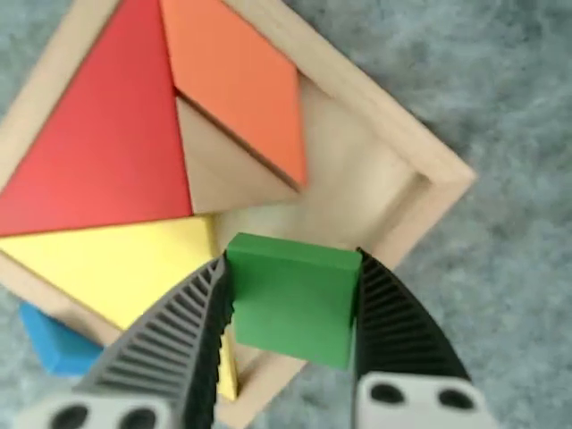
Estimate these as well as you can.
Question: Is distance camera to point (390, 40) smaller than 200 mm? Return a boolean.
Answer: True

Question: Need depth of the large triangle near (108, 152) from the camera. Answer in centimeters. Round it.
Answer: 11 cm.

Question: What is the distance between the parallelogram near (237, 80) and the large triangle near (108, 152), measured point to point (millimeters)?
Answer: 41 mm.

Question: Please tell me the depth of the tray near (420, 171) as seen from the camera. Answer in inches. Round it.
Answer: 5 in.

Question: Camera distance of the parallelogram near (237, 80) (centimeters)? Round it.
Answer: 11 cm.

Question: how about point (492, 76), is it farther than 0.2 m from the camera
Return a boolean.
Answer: False

